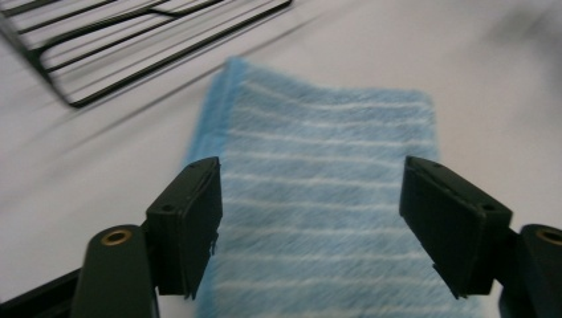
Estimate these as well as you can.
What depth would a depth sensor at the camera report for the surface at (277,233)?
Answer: 0.161 meters.
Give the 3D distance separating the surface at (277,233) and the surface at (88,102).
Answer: 0.149 meters.
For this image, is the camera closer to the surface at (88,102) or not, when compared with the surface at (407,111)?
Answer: Yes.
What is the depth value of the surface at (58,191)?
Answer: 0.159 meters.
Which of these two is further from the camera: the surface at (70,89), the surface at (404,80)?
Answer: The surface at (404,80).
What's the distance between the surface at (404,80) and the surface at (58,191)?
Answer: 0.252 meters.
